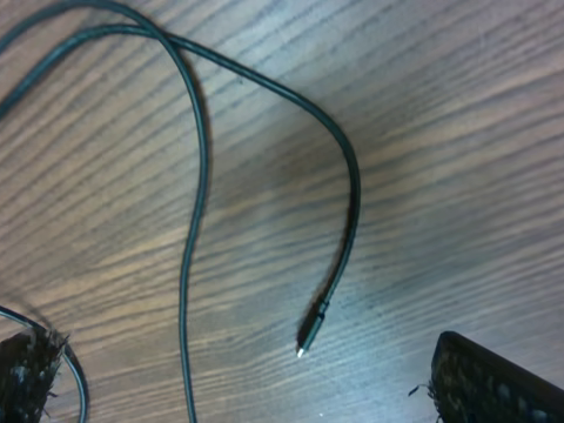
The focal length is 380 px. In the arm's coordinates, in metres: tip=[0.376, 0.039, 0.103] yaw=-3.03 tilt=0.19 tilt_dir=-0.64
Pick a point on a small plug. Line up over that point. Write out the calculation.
Small plug: at (316, 315)
Where the gripper would land: (280, 215)
Error right in the image ≈ 0.021 m
Error up in the image ≈ -0.055 m
Image right, in the arm's axes = (cos(yaw), sin(yaw)) = (cos(-3.03), sin(-3.03)) = (-0.994, -0.111)
Image up, in the arm's axes = (-sin(yaw), cos(yaw)) = (0.111, -0.994)
Move = error right × image right + error up × image up = 0.021 × (-0.994, -0.111) + (-0.055) × (0.111, -0.994) = (-0.027, 0.052) m
New position = tip + move = (0.376, 0.039) + (-0.027, 0.052) = (0.349, 0.091) m
Distance to move = √((-0.027)² + 0.052²) = 0.059 m
Lined up already (within 0.02 m)? 0.059 ≥ 0.02, so no
